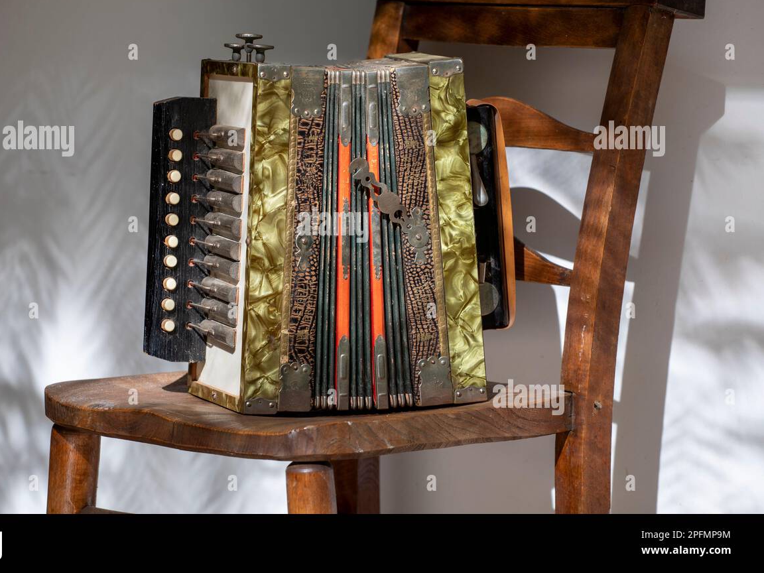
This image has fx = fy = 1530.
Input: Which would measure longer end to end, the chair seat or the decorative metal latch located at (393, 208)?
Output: The chair seat.
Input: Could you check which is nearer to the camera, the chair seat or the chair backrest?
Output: The chair seat.
